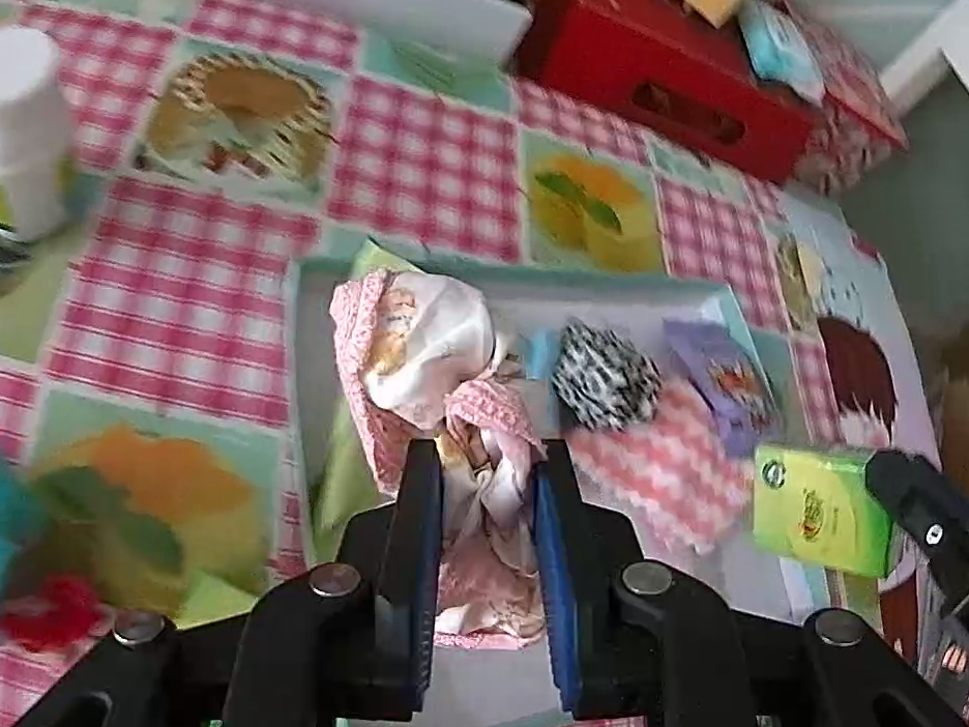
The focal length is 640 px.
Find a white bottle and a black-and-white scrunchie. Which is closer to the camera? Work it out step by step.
White bottle: at (5, 149), depth ≈ 20.8 cm
Black-and-white scrunchie: at (603, 377), depth ≈ 28.8 cm
Compare the depths: 20.8 < 28.8
Closer: white bottle
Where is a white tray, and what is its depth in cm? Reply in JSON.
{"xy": [457, 695], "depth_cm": 24.4}
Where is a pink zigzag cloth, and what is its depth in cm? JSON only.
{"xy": [664, 466], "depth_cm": 31.9}
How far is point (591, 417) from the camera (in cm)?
30.7
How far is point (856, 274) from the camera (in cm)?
56.2
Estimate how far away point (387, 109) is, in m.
0.405
